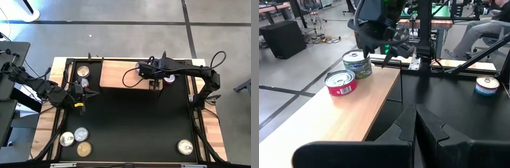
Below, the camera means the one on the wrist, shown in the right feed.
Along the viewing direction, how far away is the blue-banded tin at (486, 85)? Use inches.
23.9 inches.

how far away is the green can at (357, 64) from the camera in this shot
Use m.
0.448 metres.

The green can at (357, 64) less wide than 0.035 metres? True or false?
False.

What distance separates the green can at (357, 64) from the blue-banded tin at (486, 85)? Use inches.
19.8 inches.

